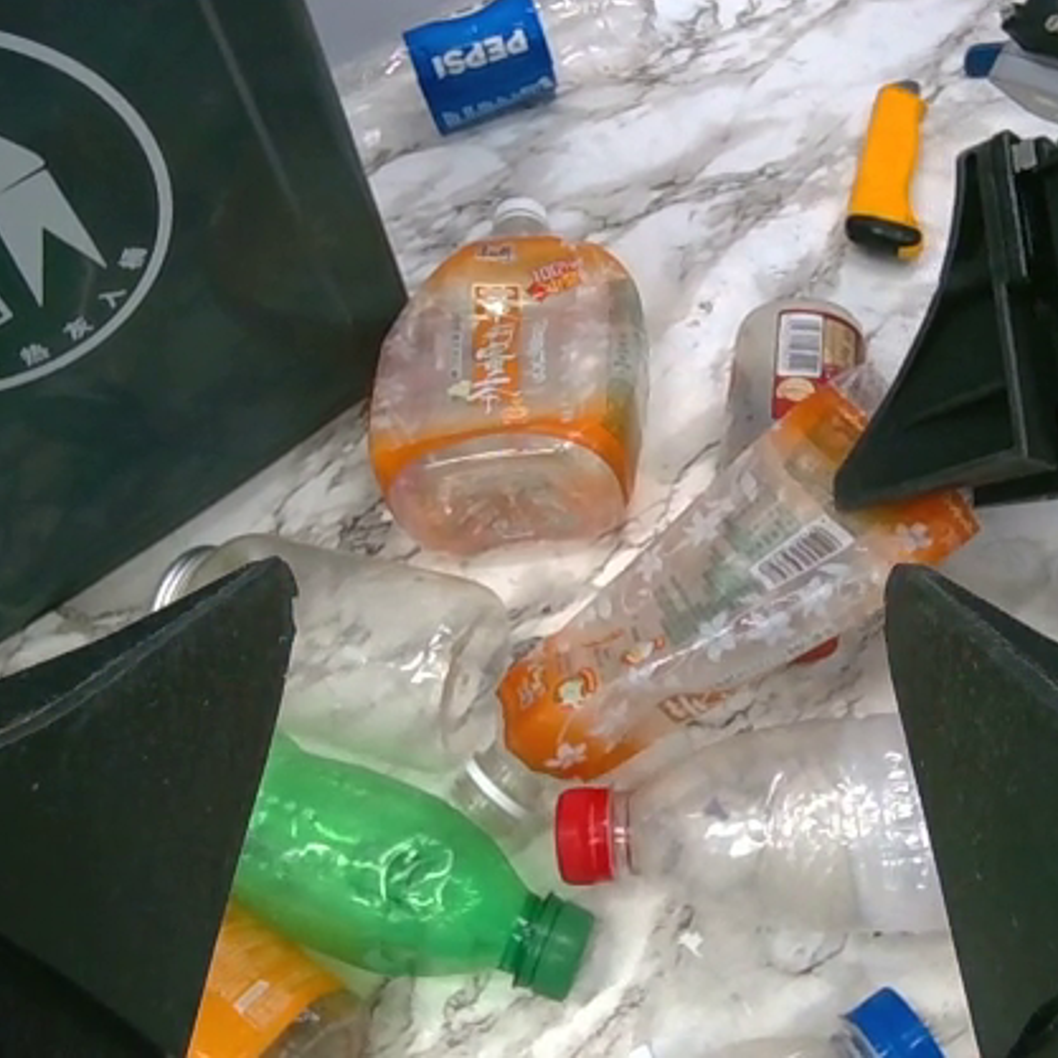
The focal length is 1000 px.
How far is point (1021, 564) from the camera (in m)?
0.41
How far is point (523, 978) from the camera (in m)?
0.33
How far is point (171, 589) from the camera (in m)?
0.37
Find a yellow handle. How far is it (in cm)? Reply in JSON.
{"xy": [881, 222], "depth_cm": 48.3}
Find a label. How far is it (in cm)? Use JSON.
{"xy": [485, 67], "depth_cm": 56.0}
